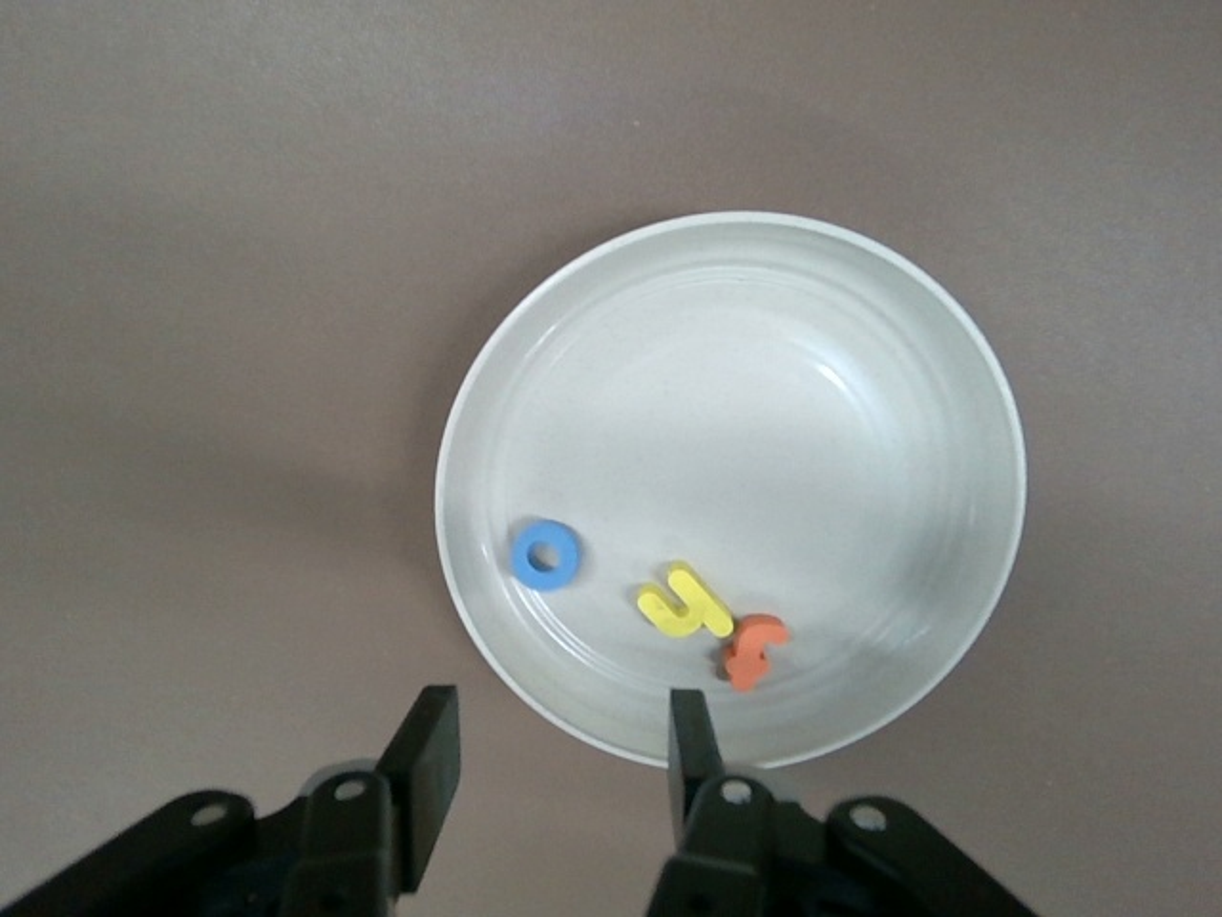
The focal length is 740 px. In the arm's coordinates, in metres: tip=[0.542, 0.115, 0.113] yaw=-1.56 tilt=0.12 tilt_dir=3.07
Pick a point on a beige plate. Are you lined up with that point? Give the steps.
Beige plate: at (764, 381)
Where the gripper would land: (586, 551)
Offset right in the image ~ 0.063 m
Offset up in the image ~ 0.063 m
Image right, in the arm's axes = (cos(yaw), sin(yaw)) = (cos(-1.56), sin(-1.56)) = (0.011, -1.000)
Image up, in the arm's axes = (-sin(yaw), cos(yaw)) = (1.000, 0.011)
Move = offset right * image right + offset up * image up = 0.063 * (0.011, -1.000) + 0.063 * (1.000, 0.011) = (0.064, -0.062) m
Target = tip + move = (0.542, 0.115) + (0.064, -0.062) = (0.606, 0.053) m
Distance to move = sqrt(0.064**2 + (-0.062)**2) = 0.089 m
Lined up (within 0.02 m)? 0.089 >= 0.02, so no
